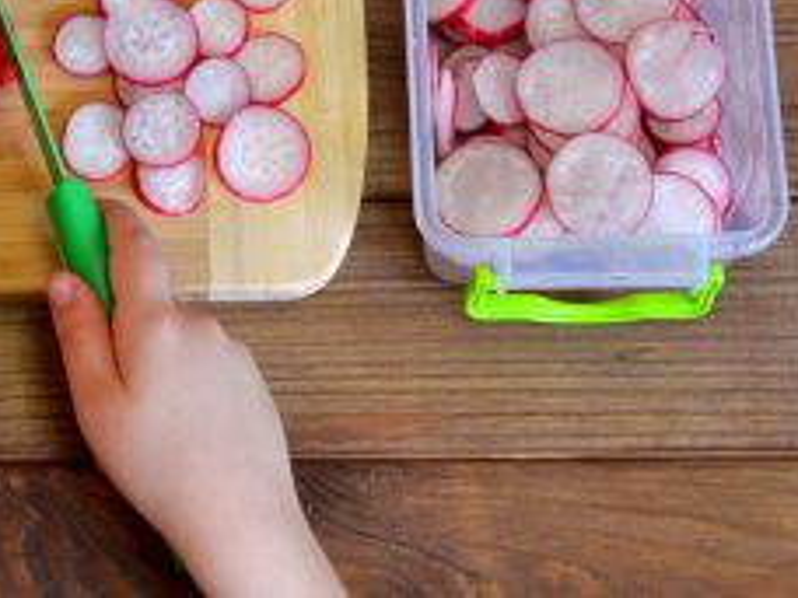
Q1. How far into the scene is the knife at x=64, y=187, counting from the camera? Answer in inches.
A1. ~43.6 in

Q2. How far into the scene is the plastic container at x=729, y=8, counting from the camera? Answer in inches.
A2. ~45.5 in

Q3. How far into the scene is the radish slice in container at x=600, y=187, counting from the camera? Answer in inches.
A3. ~44.2 in

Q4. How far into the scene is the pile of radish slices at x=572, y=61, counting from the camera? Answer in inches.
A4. ~44.7 in

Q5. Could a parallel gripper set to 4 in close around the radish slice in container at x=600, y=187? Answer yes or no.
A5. yes

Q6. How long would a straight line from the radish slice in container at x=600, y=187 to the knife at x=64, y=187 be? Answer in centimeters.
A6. ~20.5 cm

